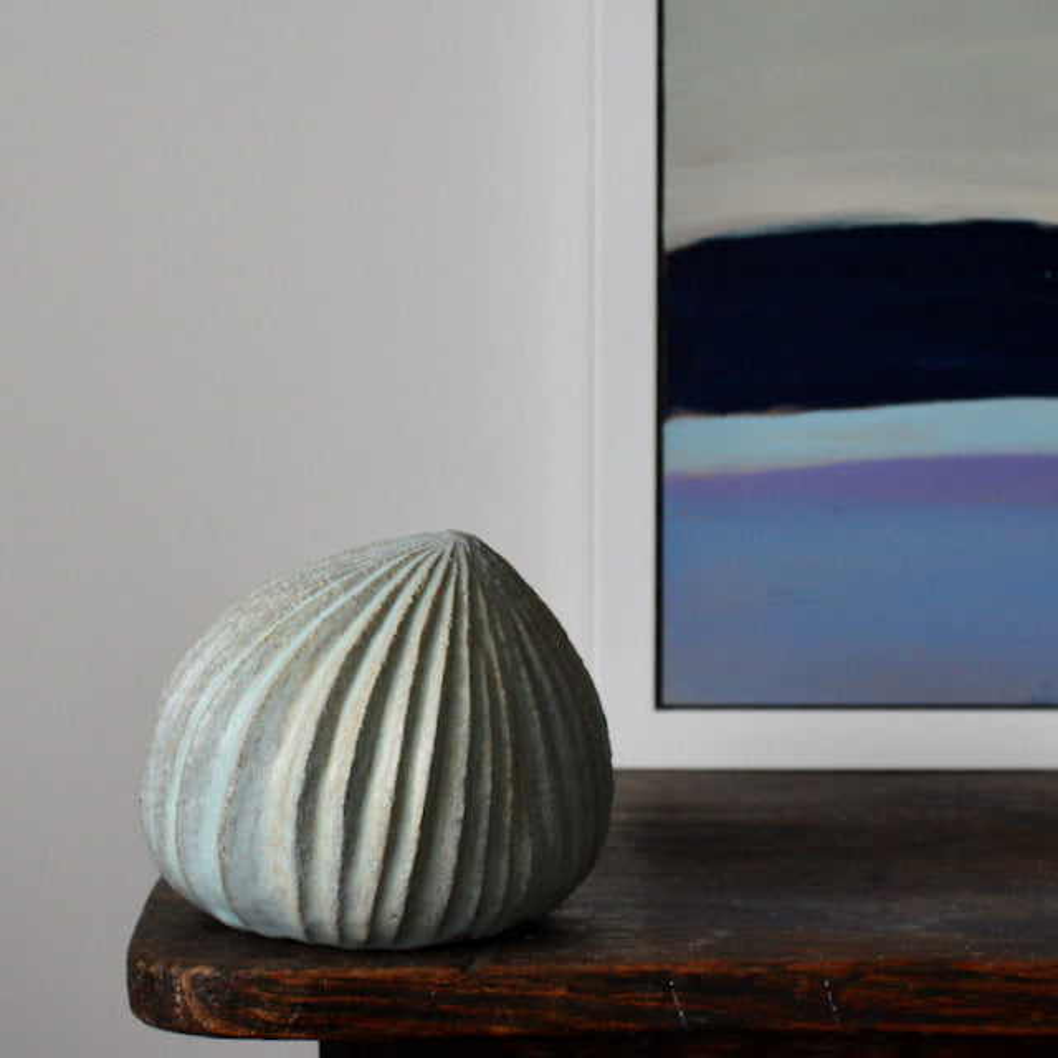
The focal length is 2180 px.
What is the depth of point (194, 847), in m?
0.752
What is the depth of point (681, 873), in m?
0.866
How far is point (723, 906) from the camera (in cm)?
81.6
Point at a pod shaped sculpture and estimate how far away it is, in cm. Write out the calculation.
Position in the image: (382, 754)
Opposite edges: (144, 804), (597, 708)
Span in the image = sqrt((597 - 144)^2 + (804 - 708)^2) = 463 px
Actual span ≈ 16.0 cm
Depth = focal length * actual span / span in the image = 2180 * 16.0 / 463 = 75.3 cm
